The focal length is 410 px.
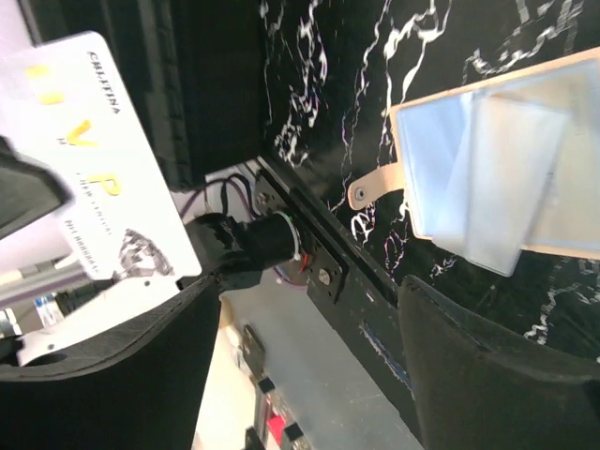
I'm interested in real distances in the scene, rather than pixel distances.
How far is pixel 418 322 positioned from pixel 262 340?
28.21 inches

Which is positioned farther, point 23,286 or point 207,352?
point 23,286

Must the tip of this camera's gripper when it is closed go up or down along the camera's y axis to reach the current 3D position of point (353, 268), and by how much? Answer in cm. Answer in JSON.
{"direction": "down", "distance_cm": 2.6}

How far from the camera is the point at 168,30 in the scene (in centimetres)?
36.0

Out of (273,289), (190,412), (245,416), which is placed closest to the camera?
(190,412)

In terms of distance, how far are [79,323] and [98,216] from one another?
33.6cm

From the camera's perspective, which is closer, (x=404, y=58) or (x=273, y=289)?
(x=404, y=58)

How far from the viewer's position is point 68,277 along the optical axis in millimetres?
728

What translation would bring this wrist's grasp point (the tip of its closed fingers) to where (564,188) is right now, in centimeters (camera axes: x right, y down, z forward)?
(13.7, -4.0, 6.0)

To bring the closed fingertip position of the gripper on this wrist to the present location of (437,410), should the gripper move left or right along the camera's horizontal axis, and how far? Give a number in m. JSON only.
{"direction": "right", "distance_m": 0.032}

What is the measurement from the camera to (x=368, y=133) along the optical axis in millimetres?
340

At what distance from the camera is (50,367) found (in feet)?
0.213

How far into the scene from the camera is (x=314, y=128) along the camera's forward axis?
16.04 inches

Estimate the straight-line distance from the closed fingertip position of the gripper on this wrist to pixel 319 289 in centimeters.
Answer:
36.4

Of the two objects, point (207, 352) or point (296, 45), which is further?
point (296, 45)

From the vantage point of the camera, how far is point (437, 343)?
101 millimetres

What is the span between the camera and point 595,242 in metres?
0.204

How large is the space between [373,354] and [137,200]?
0.365 m

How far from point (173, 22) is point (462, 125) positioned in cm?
26.3

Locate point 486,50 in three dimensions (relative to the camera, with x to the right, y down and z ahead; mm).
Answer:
(107, -100, 229)

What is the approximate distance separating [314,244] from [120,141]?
0.356 m

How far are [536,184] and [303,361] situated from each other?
50.2 centimetres

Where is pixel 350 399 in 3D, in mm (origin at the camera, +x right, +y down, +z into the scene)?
(67, 233, 535)

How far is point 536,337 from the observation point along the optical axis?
0.847 feet

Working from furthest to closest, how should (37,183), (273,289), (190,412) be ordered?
(273,289) > (37,183) > (190,412)

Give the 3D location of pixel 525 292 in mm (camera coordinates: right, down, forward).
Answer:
(146, 43, 256)

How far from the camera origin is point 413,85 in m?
0.282
